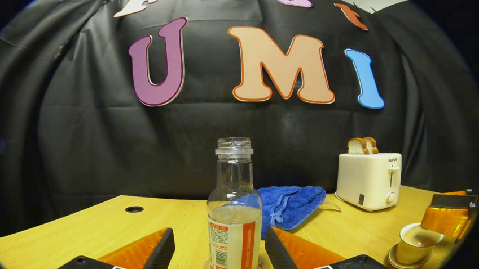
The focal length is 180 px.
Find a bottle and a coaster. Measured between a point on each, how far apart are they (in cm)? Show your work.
Bottle: at (234, 199), depth ~ 15.8 cm
Coaster: at (264, 264), depth ~ 19.2 cm
Offset across the image ~ 12.5 cm
Depth offset = 19.2 - 15.8 = 3.4 cm
Straight-line distance = sqrt(offset across the image**2 + depth offset**2) = sqrt(12.5**2 + 3.4**2) = 13.0 cm
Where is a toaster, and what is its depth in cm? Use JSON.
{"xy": [369, 171], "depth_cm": 31.3}
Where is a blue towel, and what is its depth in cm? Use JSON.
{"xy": [291, 202], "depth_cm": 35.0}
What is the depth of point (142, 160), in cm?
55.9
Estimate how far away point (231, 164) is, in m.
0.164
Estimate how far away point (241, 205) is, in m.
0.156
